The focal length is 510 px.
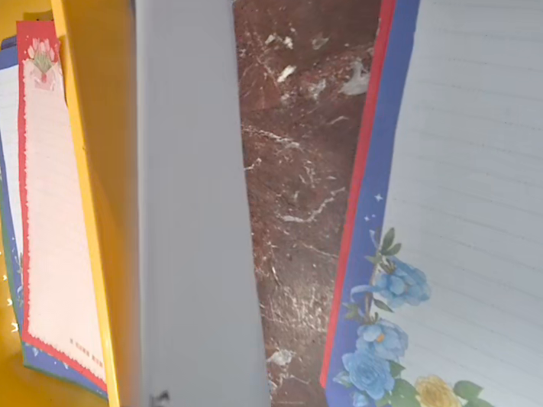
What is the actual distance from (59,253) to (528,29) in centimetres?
31.4

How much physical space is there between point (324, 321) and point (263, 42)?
131 mm

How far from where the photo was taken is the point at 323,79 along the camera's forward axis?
245 millimetres

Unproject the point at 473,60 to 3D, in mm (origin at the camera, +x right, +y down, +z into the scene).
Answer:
(71, -51, 213)

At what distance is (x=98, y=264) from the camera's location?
0.249 meters

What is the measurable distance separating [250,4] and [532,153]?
0.131 meters

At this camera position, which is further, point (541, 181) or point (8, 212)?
point (8, 212)

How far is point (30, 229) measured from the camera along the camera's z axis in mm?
387

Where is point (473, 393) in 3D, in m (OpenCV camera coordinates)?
(0.075, 0.069, 0.243)

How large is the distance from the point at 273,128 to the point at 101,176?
0.089 meters

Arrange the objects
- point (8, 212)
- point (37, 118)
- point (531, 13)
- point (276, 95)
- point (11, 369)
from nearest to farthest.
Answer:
point (531, 13) → point (276, 95) → point (37, 118) → point (8, 212) → point (11, 369)

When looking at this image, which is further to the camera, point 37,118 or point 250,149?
point 37,118

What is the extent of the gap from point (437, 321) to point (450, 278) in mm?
19

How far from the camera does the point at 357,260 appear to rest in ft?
0.834

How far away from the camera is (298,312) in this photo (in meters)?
0.281

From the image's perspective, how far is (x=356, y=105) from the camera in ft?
0.789

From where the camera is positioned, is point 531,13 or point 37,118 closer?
point 531,13

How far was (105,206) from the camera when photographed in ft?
0.827

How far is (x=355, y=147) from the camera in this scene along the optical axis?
0.245 metres

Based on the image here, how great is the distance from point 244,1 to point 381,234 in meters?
0.122

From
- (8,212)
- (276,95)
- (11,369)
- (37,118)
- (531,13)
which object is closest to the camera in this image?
(531,13)

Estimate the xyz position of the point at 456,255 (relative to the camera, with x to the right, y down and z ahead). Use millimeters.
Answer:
(68, 17, 233)

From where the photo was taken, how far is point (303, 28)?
0.245 m
